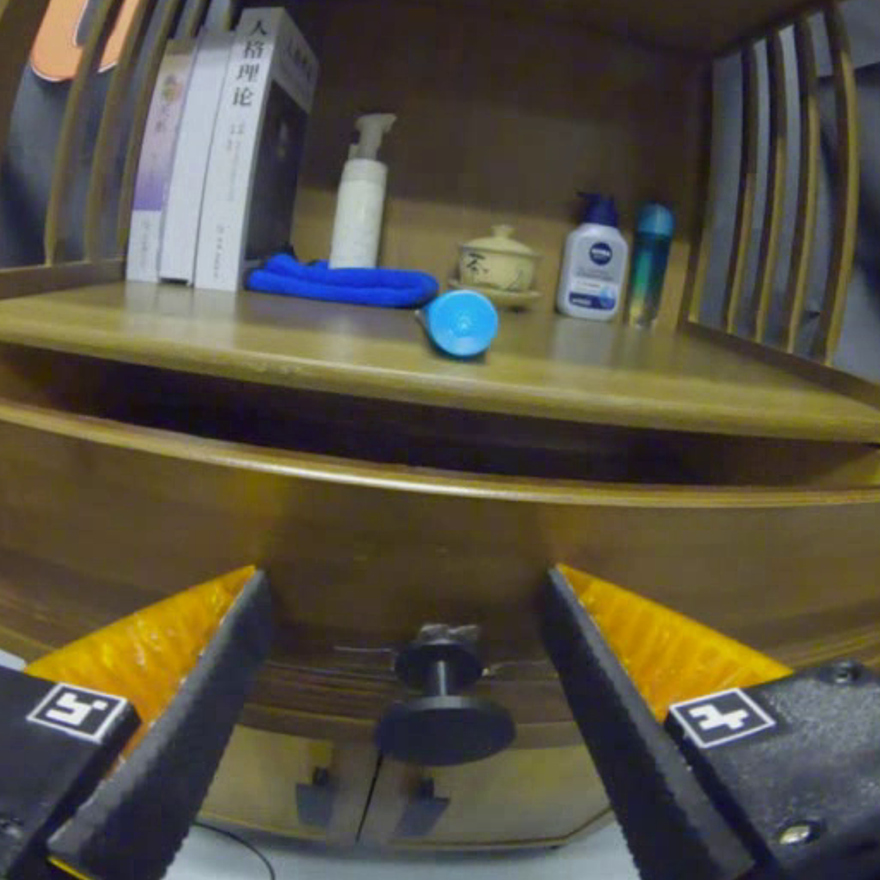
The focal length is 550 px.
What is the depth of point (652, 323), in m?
0.54
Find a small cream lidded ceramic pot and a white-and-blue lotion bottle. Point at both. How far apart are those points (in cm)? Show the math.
Small cream lidded ceramic pot: at (500, 263), depth ≈ 47.1 cm
White-and-blue lotion bottle: at (594, 259), depth ≈ 51.2 cm
Offset across the image ≈ 10.1 cm
Depth offset = 51.2 - 47.1 = 4.1 cm
Straight-line distance = √(offset across the image² + depth offset²) = √(10.1² + 4.1²) = 10.9 cm
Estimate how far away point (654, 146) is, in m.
0.51
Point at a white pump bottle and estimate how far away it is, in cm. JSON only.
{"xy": [359, 194], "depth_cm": 48.4}
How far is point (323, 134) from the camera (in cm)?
51.6
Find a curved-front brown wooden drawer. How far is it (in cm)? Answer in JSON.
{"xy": [409, 542], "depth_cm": 13.8}
